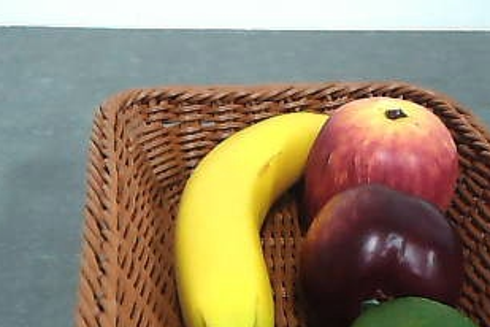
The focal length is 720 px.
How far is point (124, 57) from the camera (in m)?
0.642
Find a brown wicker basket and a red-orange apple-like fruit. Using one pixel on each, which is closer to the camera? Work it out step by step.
Brown wicker basket: at (122, 259), depth ≈ 27.0 cm
Red-orange apple-like fruit: at (382, 150), depth ≈ 31.9 cm
Compare the depths: 27.0 < 31.9
Closer: brown wicker basket
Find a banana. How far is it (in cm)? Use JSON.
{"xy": [230, 243], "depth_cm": 29.9}
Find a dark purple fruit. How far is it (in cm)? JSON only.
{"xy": [378, 250], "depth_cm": 27.7}
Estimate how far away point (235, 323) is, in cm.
26.6
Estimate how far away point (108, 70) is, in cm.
61.7
